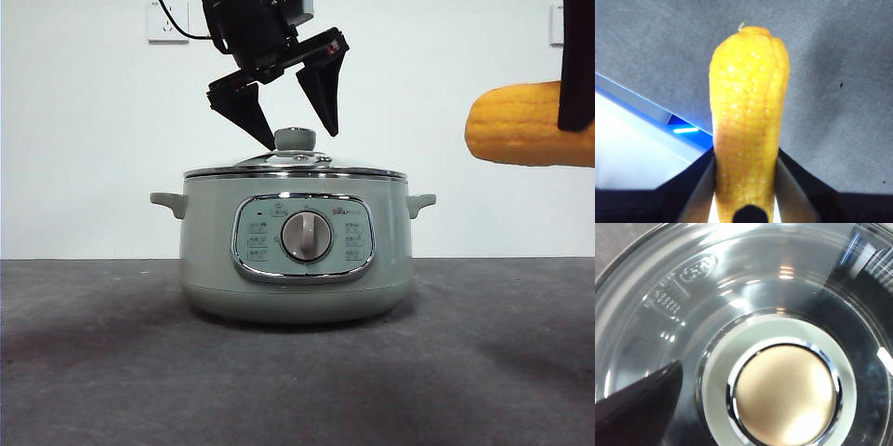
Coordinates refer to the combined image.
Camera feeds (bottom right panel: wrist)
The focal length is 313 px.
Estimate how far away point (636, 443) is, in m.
0.10
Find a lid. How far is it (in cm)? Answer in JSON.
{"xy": [771, 278], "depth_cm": 21.9}
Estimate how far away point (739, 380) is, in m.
0.13
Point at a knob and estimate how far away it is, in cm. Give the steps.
Pixel: (784, 396)
Edge pixels: (748, 361), (822, 431)
Size in pixels = √((822 - 748)² + (431 - 361)²) = 102 px
Real size ≈ 4.2 cm
Depth = focal length × real size / size in pixels = 313 × 4.2 / 102 = 12.9 cm
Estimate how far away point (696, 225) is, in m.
0.19
